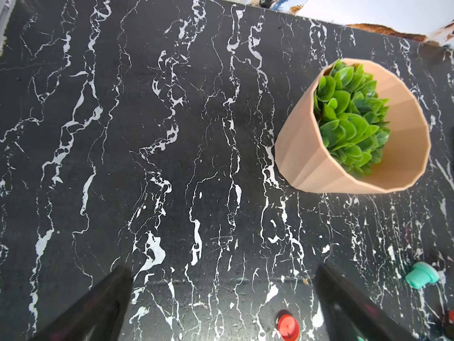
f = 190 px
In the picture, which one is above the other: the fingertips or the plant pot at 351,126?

The plant pot at 351,126

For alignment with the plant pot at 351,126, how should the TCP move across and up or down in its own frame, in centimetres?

Right 11.8 centimetres / up 3.9 centimetres

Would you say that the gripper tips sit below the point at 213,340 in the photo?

No

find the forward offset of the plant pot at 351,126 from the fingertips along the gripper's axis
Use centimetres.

About 11.2 centimetres

